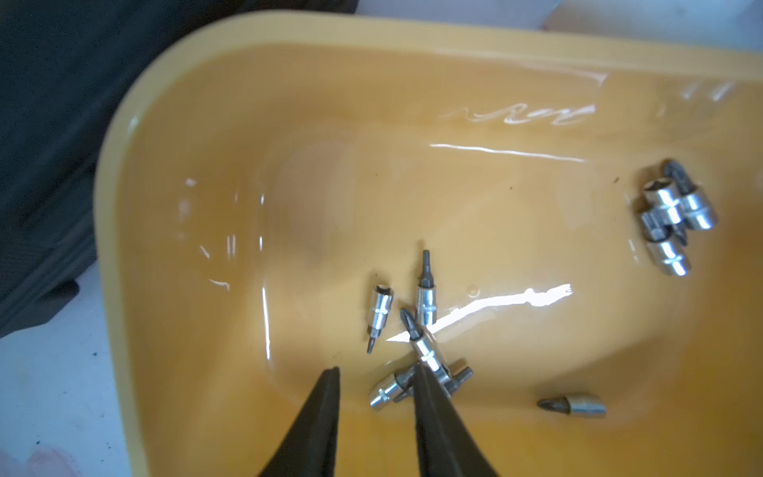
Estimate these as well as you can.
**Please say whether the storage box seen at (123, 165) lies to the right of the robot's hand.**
no

